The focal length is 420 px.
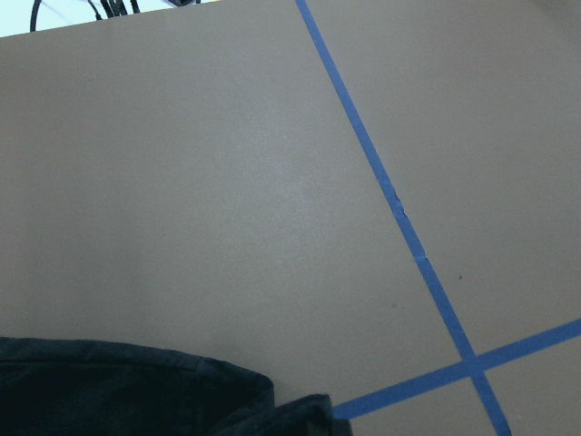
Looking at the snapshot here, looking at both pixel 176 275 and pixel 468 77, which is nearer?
pixel 176 275

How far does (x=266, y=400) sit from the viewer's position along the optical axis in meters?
0.256

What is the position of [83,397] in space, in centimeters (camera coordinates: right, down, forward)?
(-12.7, 11.0, 25.4)

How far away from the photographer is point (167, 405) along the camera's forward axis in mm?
253

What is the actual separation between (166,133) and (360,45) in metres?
0.207

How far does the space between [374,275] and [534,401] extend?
126mm

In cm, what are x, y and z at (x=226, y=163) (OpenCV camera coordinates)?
(-5.3, -4.3, 34.0)

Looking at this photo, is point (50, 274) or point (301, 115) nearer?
point (50, 274)

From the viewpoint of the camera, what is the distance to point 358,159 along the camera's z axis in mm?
348

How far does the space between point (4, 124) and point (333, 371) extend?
1.081 ft

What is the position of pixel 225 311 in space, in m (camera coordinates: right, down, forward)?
(-0.045, 0.064, 0.285)

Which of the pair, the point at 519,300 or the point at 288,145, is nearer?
the point at 519,300

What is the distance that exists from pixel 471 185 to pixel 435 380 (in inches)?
6.21

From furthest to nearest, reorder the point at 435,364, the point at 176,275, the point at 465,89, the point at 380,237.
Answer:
the point at 465,89
the point at 380,237
the point at 176,275
the point at 435,364

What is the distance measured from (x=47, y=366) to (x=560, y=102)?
46.7cm

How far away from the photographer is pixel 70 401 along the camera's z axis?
253 mm

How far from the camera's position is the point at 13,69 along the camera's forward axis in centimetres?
37.8

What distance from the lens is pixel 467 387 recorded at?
0.268 metres

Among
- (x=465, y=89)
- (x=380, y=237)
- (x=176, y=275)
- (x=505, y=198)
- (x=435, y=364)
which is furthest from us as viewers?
(x=465, y=89)

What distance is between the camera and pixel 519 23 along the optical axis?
439mm

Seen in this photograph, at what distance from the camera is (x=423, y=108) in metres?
0.377

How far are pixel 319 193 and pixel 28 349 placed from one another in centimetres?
22.4

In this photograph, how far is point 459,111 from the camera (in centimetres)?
37.7
